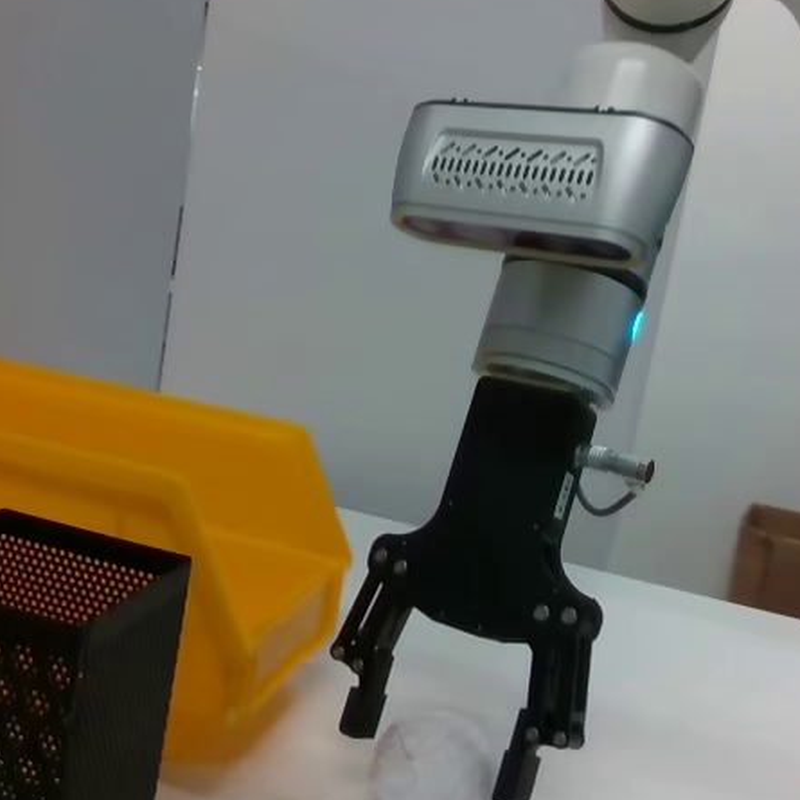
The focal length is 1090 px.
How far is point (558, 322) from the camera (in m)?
0.36
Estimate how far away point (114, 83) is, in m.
0.76
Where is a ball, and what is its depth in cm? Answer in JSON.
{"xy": [434, 772], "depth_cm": 39.1}
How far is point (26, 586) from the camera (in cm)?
37.1
